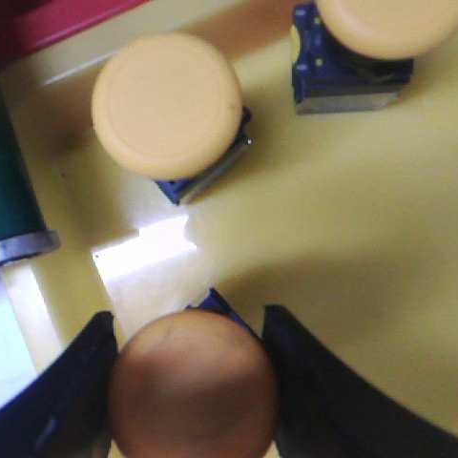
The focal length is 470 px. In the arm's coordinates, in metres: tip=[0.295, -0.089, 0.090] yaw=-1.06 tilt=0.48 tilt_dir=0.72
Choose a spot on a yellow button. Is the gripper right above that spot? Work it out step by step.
Yellow button: at (195, 386)
Going straight down, the gripper lands at: (198, 347)
Gap right in the picture ≈ 0.003 m
Gap up in the picture ≈ -0.004 m
Picture right, in the arm's axes = (cos(yaw), sin(yaw)) = (cos(-1.06), sin(-1.06)) = (0.489, -0.872)
Picture up, in the arm's axes = (-sin(yaw), cos(yaw)) = (0.872, 0.489)
Move = gap right * picture right + gap up * picture up = 0.003 * (0.489, -0.872) + (-0.004) * (0.872, 0.489) = (-0.002, -0.005) m
Goal = tip + move = (0.295, -0.089) + (-0.002, -0.005) = (0.293, -0.094) m
Distance to move = sqrt((-0.002)^2 + (-0.005)^2) = 0.005 m
Lined up (within 0.02 m)? 0.005 < 0.02, so yes
